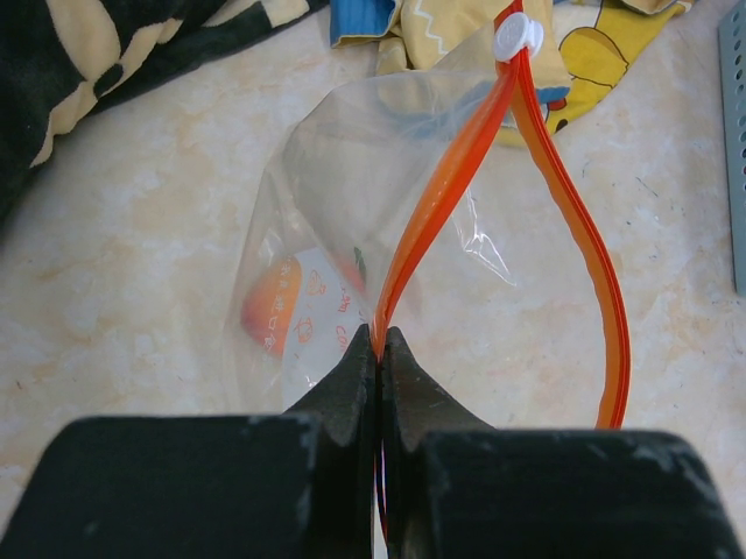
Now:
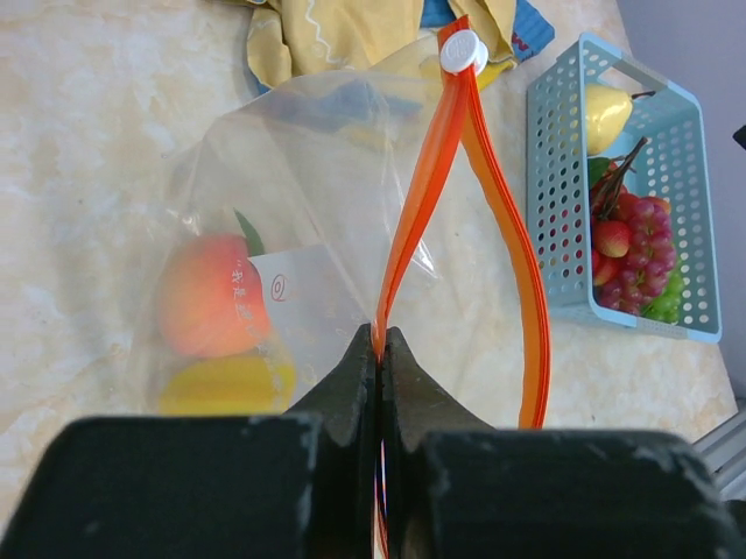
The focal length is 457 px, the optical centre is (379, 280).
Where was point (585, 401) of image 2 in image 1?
out of view
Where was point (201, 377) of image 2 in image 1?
hidden
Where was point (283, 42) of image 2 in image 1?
[408, 66]
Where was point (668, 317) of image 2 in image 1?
out of view
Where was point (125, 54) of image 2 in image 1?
[277, 115]
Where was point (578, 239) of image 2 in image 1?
out of view
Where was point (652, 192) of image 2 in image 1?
out of view
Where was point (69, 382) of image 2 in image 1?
[259, 402]
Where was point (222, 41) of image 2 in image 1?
[355, 80]
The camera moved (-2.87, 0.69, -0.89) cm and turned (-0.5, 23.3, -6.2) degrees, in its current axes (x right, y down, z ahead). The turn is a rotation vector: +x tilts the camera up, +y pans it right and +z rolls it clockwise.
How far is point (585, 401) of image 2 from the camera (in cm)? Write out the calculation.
In image 1: out of view, so can't triangulate
Depth ≈ 48.1 cm
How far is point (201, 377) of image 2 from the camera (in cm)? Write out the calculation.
In image 1: hidden, so can't triangulate
Depth ≈ 31.0 cm
